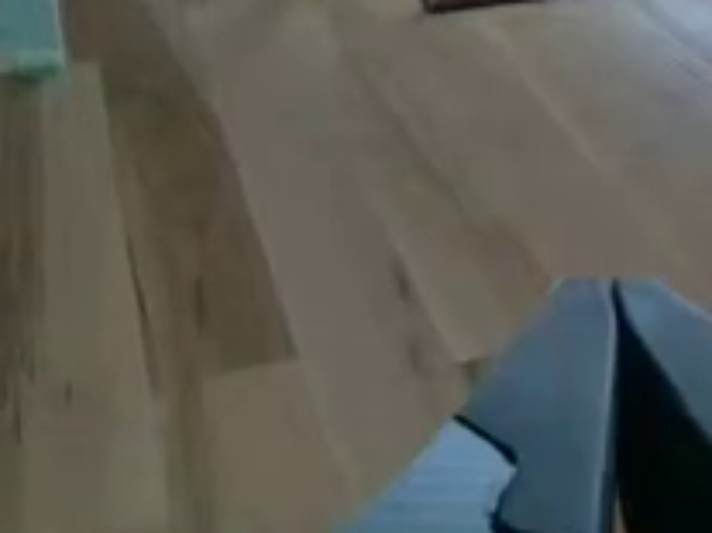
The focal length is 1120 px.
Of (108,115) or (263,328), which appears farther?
(108,115)

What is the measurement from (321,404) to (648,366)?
0.847ft

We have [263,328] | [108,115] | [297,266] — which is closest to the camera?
[263,328]

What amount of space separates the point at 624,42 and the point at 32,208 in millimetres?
279

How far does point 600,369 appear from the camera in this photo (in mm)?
82

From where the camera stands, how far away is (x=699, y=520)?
0.073 metres

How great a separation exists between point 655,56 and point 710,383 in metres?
0.460

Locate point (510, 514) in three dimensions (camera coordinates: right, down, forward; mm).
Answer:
(9, 13, 63)

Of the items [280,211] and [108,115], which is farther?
[108,115]

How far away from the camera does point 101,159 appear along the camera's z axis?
17.86 inches

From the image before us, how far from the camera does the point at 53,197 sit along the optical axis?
0.434m

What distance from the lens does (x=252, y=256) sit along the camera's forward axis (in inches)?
15.66

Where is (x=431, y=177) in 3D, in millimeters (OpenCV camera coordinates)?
(30, -35, 434)

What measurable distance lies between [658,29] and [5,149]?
1.002 ft

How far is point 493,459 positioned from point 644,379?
20 mm

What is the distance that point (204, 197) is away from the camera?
0.430 metres

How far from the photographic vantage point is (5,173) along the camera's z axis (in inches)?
17.70

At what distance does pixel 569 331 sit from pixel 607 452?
0.020m

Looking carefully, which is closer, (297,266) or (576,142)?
(297,266)

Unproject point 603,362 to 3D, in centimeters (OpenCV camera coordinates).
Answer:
(1.9, 0.7, 8.3)

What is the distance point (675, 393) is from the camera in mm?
78

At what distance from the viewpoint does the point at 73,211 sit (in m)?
0.425

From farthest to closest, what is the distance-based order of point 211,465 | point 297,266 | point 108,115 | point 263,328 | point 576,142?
point 108,115
point 576,142
point 297,266
point 263,328
point 211,465
